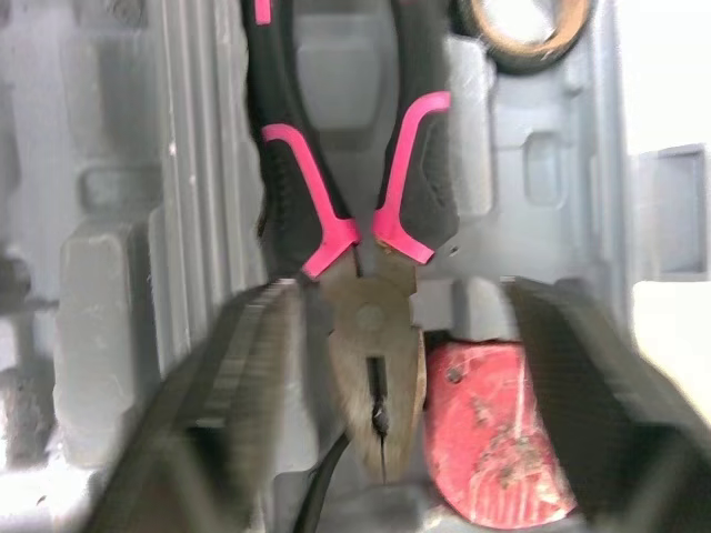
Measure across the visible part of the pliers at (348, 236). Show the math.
True span ≈ 5.0 cm
Edges: (265, 243), (457, 229)
Span in the image = √((457 - 265)² + (243 - 229)²) = 193 px
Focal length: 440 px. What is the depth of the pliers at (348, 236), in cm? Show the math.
Distance = focal length · true span / span in the image = 440 · 5.0 / 193 = 11.4 cm
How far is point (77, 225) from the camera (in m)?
0.116
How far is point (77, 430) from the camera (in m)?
0.114
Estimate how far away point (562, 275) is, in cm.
12.9
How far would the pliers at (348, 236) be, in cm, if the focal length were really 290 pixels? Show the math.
Distance = focal length · true span / span in the image = 290 · 5.0 / 193 = 7.5 cm
